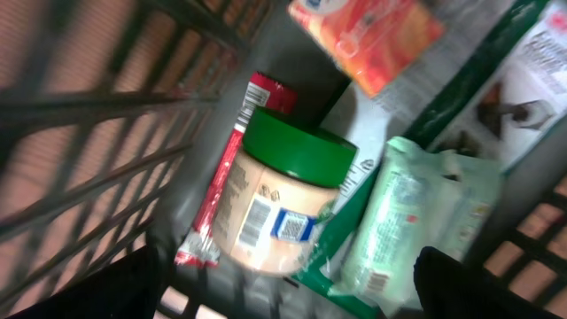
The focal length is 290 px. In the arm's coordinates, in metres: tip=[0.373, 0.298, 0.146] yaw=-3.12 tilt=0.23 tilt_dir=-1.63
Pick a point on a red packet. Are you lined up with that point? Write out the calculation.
Red packet: at (268, 94)
Going straight down, the gripper lands at: (282, 203)
Gap right in the image ≈ -0.009 m
Gap up in the image ≈ 0.054 m
Image right, in the arm's axes = (cos(yaw), sin(yaw)) = (cos(-3.12), sin(-3.12)) = (-1.000, -0.022)
Image up, in the arm's axes = (-sin(yaw), cos(yaw)) = (0.022, -1.000)
Move = gap right × image right + gap up × image up = -0.009 × (-1.000, -0.022) + 0.054 × (0.022, -1.000) = (0.010, -0.054) m
Target = tip + move = (0.373, 0.298) + (0.010, -0.054) = (0.383, 0.244) m
Distance to move = √(0.010² + (-0.054)²) = 0.055 m
Lined up (within 0.02 m)? 0.055 ≥ 0.02, so no
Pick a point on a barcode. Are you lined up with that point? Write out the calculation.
Barcode: at (260, 209)
Going straight down, the gripper lands at: (282, 203)
Gap right in the image ≈ -0.011 m
Gap up in the image ≈ -0.005 m
Image right, in the arm's axes = (cos(yaw), sin(yaw)) = (cos(-3.12), sin(-3.12)) = (-1.000, -0.022)
Image up, in the arm's axes = (-sin(yaw), cos(yaw)) = (0.022, -1.000)
Move = gap right × image right + gap up × image up = -0.011 × (-1.000, -0.022) + (-0.005) × (0.022, -1.000) = (0.011, 0.005) m
Target = tip + move = (0.373, 0.298) + (0.011, 0.005) = (0.384, 0.303) m
Distance to move = √(0.011² + 0.005²) = 0.012 m
Lined up (within 0.02 m)? 0.012 < 0.02, so yes
